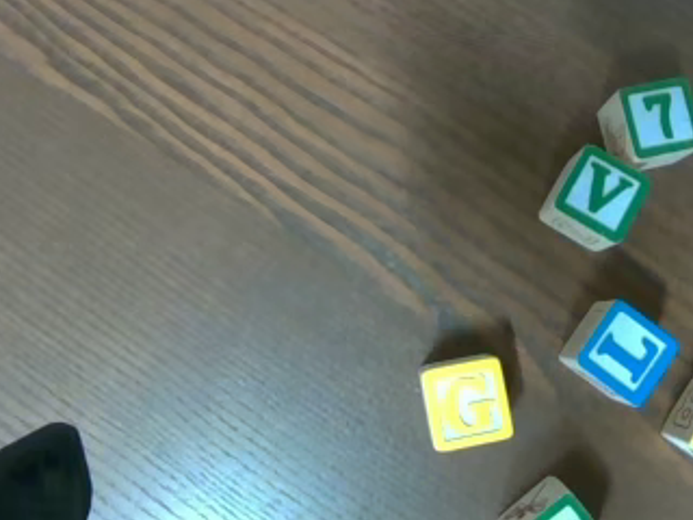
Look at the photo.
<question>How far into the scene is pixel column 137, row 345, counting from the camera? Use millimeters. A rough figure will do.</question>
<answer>303 mm</answer>
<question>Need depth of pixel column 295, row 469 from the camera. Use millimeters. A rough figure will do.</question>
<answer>294 mm</answer>
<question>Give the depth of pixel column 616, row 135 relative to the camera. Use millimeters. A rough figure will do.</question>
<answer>280 mm</answer>
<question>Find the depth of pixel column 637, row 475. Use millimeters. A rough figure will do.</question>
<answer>284 mm</answer>
